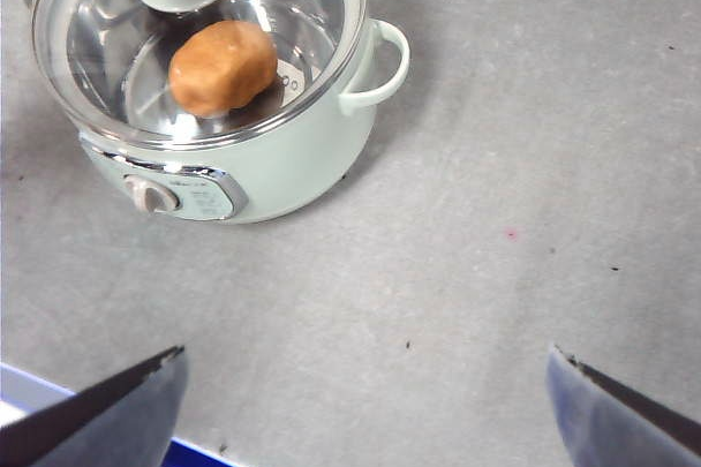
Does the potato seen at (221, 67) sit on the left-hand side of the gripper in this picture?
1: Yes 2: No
1
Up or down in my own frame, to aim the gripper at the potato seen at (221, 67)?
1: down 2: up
2
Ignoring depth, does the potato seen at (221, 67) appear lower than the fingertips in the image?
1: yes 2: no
2
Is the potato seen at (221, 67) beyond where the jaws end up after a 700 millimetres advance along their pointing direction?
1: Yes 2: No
2
